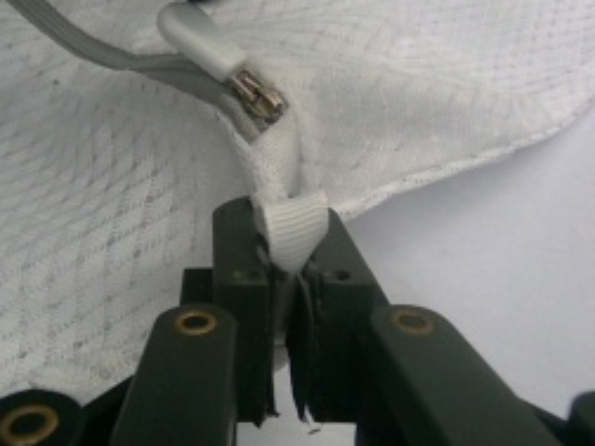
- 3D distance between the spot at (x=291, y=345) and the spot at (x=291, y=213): 0.022 m.
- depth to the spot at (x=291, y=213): 0.087 m.
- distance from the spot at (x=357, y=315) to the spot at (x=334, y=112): 0.102 m.
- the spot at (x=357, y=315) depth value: 0.078 m.
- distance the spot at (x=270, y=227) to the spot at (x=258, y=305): 0.014 m.
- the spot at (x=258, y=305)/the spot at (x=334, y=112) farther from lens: The spot at (x=334, y=112).
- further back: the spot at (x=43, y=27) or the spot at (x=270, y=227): The spot at (x=43, y=27).
